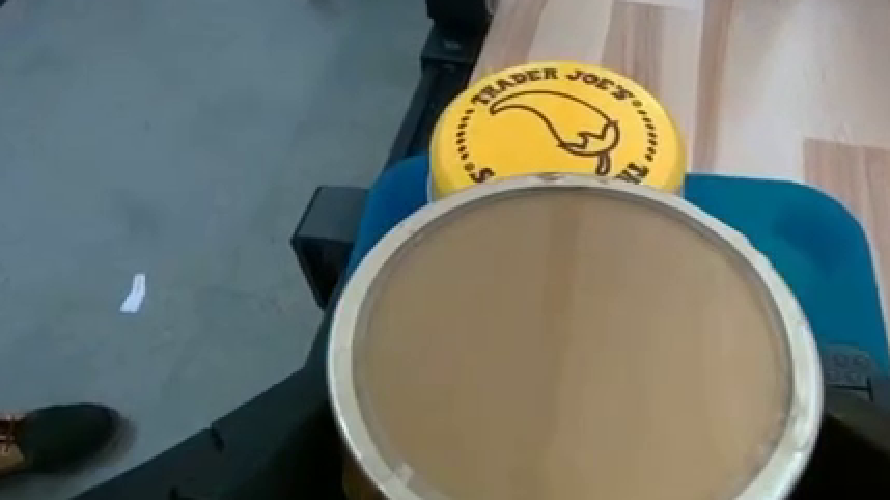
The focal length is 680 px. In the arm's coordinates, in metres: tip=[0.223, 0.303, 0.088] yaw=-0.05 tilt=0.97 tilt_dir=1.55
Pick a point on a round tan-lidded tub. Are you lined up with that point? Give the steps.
Round tan-lidded tub: pixel (573, 366)
Going straight down, the gripper lands at: (560, 376)
Offset right in the picture ≈ 0.001 m
Offset up in the picture ≈ -0.011 m
Picture right, in the arm's axes = (cos(yaw), sin(yaw)) = (cos(-0.05), sin(-0.05)) = (0.999, -0.050)
Picture up, in the arm's axes = (-sin(yaw), cos(yaw)) = (0.050, 0.999)
Move = offset right · picture right + offset up · picture up = 0.001 · (0.999, -0.050) + (-0.011) · (0.050, 0.999) = (0.000, -0.011) m
Target = tip + move = (0.223, 0.303) + (0.000, -0.011) = (0.223, 0.292) m
Length of the move = √(0.000² + (-0.011)²) = 0.011 m
Lined up (within 0.02 m)? 0.011 < 0.02, so yes
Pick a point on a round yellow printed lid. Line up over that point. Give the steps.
Round yellow printed lid: pixel (550, 117)
Going straight down, the gripper lands at: (560, 376)
Offset right in the picture ≈ 0.001 m
Offset up in the picture ≈ 0.049 m
Picture right, in the arm's axes = (cos(yaw), sin(yaw)) = (cos(-0.05), sin(-0.05)) = (0.999, -0.050)
Picture up, in the arm's axes = (-sin(yaw), cos(yaw)) = (0.050, 0.999)
Move = offset right · picture right + offset up · picture up = 0.001 · (0.999, -0.050) + 0.049 · (0.050, 0.999) = (0.003, 0.049) m
Target = tip + move = (0.223, 0.303) + (0.003, 0.049) = (0.226, 0.352) m
Length of the move = √(0.003² + 0.049²) = 0.049 m
Lined up before the move (within 0.02 m)? 0.049 ≥ 0.02, so no
